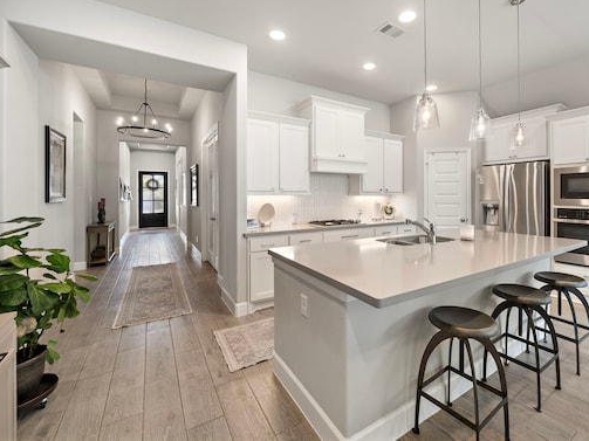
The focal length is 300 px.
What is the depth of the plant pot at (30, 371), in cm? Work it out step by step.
Opposite edges: (44, 345), (19, 404)
Actual span ≈ 39.0 cm
Span in pixels = √((44 − 19)² + (404 − 345)²) = 64 px
Distance from the camera = focal length × actual span ÷ span in pixels = 300 × 39.0 ÷ 64 = 182.8 cm
